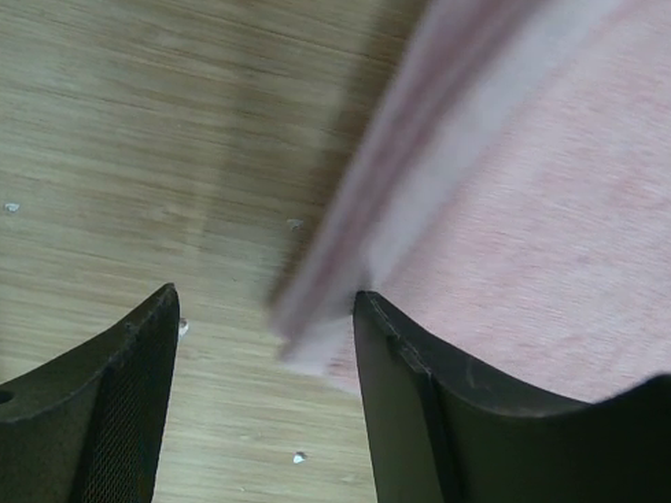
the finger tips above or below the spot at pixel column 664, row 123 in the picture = Below.
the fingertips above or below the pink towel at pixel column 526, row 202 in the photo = Below.
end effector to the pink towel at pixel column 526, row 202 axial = 3.0 centimetres.
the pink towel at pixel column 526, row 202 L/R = Right.
